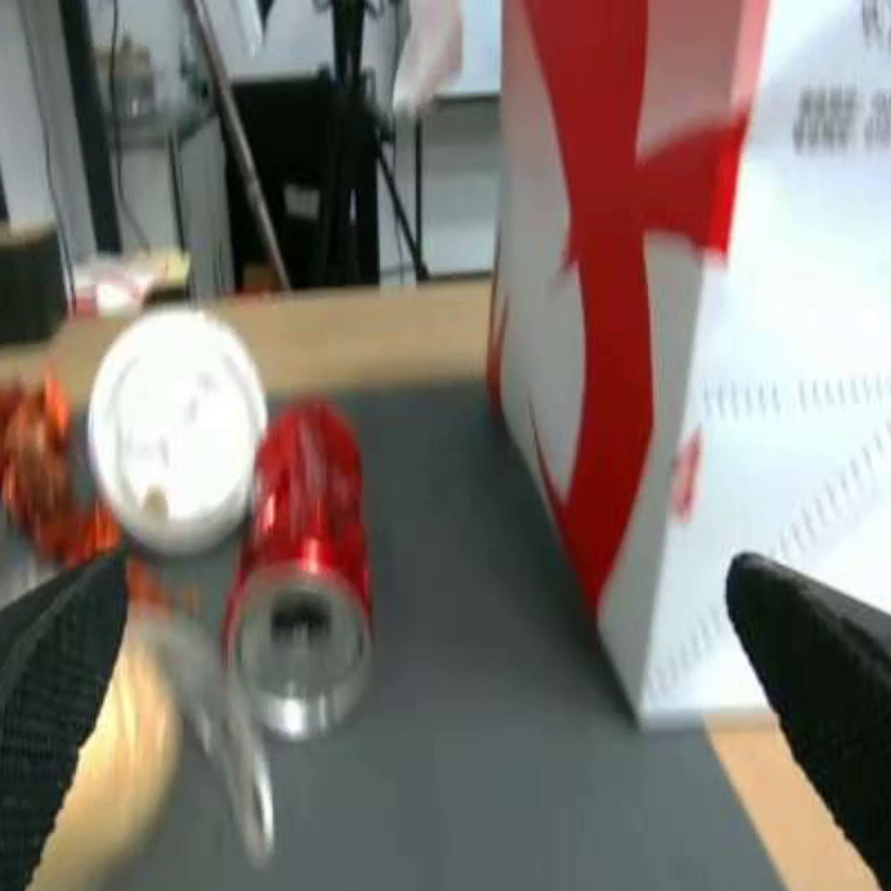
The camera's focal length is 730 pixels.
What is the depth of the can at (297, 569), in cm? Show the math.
True span ≈ 5.1 cm
Edge pixels: (237, 569), (368, 569)
Apparent span = 368 − 237 = 131 px
Distance from the camera = focal length × true span ÷ apparent span = 730 × 5.1 ÷ 131 = 28.4 cm
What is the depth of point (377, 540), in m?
0.382
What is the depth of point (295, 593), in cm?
26.7
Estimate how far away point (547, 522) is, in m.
0.386
